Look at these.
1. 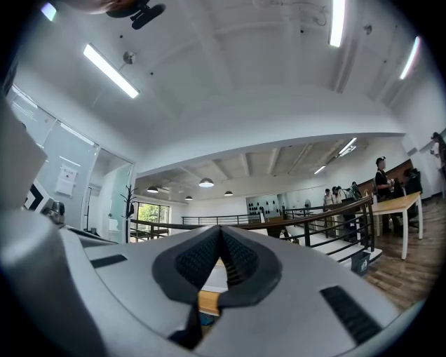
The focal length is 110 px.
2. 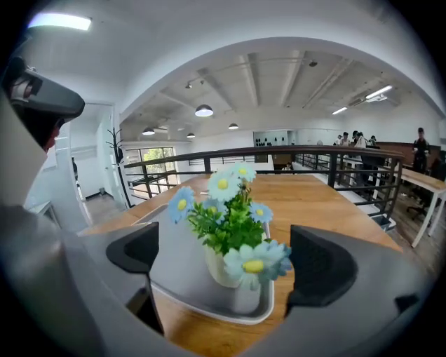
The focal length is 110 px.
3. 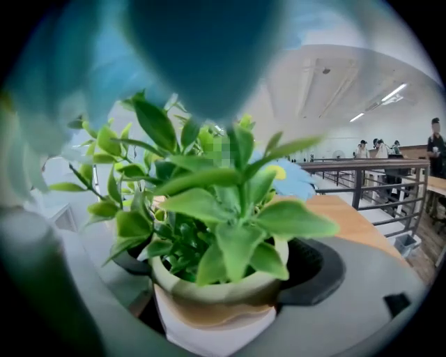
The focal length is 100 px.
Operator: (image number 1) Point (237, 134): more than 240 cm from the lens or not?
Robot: No.
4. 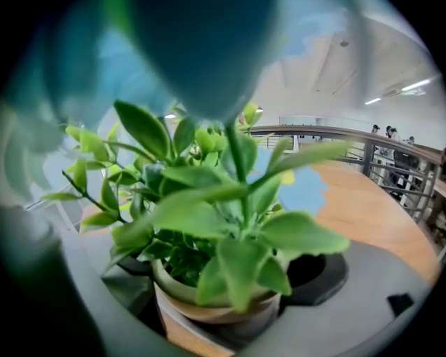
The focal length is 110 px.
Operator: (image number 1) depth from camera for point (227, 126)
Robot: 199 cm.
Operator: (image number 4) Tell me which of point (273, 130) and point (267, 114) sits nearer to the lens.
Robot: The nearer one is point (273, 130).
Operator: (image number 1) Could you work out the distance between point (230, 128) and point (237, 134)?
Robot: Best guess: 21 cm.
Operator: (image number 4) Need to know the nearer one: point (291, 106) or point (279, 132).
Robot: Point (279, 132) is closest.
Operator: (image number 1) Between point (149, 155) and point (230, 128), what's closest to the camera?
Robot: Looks like point (230, 128).
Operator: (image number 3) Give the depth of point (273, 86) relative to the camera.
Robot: I'd say 292 cm.
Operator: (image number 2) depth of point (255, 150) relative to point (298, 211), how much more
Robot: 65 cm more distance.
